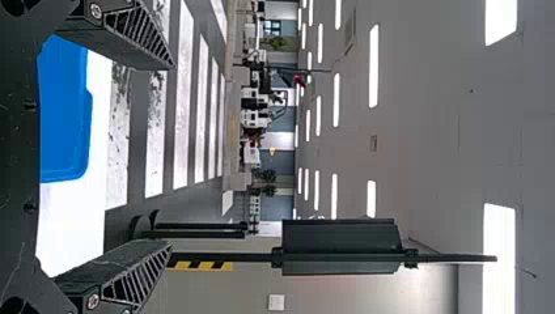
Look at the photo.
pixel 200,69 depth (from camera):
4.28 metres
deeper object, pixel 500,183 vs the bin at 63,118:
pixel 500,183
pixel 296,59 or pixel 398,195 farther away:
pixel 296,59
sensor-to-pixel 191,131 distance:
3.84 metres
pixel 296,59–the bin at 63,118 distance:
10.94 metres
measured distance pixel 458,25 to pixel 200,69:
3.30 metres
